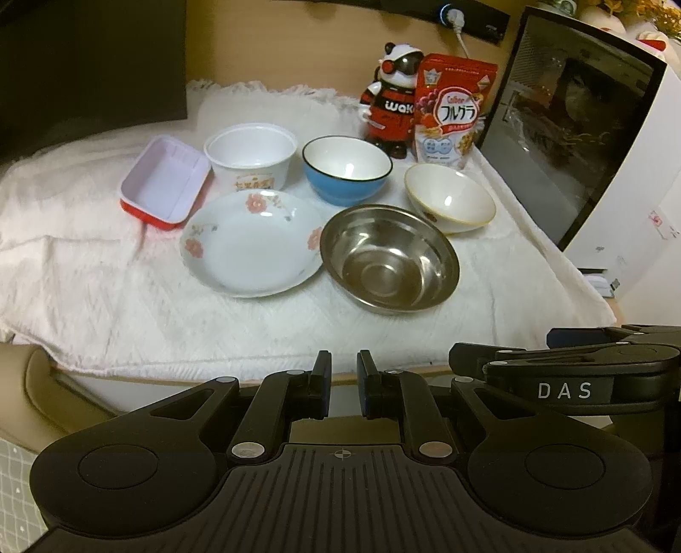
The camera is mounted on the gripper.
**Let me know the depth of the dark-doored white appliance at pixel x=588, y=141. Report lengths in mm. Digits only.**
364

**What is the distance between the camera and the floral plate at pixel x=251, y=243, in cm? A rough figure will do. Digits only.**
41

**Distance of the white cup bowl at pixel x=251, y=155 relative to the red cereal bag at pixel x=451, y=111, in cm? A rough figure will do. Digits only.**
40

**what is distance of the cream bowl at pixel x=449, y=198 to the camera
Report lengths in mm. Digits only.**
515

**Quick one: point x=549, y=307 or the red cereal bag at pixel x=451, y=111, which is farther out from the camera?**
red cereal bag at pixel x=451, y=111

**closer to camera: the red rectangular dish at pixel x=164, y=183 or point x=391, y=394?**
point x=391, y=394

